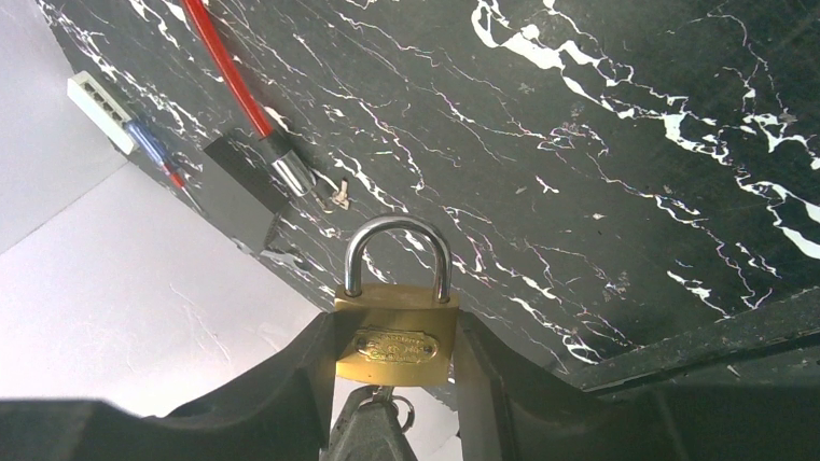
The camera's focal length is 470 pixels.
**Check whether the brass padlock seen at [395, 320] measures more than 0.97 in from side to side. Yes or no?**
yes

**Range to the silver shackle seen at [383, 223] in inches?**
5.0 in

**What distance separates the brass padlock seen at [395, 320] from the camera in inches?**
5.4 in

